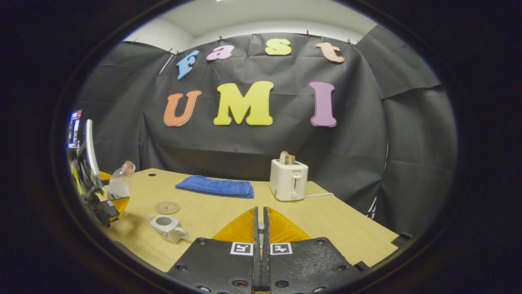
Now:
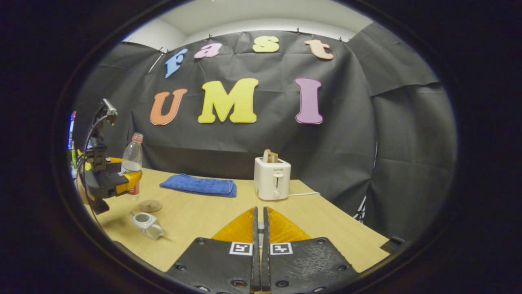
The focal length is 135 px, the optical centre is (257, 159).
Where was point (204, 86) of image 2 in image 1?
[218, 88]
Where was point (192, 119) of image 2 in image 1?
[208, 121]
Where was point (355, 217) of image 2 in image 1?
[367, 216]
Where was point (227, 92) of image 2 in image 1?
[243, 94]
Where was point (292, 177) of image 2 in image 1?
[308, 178]
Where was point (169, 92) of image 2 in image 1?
[183, 93]
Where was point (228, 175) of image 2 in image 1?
[245, 177]
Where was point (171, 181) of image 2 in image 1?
[188, 182]
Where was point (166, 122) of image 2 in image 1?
[181, 124]
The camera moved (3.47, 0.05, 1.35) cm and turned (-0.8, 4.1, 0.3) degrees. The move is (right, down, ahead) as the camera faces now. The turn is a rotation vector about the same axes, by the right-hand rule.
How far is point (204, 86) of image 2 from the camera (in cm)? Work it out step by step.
In image 1: (218, 88)
Lens distortion: too large to triangulate
Depth ≈ 65.0 cm
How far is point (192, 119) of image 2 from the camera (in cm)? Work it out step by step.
In image 1: (208, 121)
Lens distortion: too large to triangulate
Depth ≈ 68.0 cm
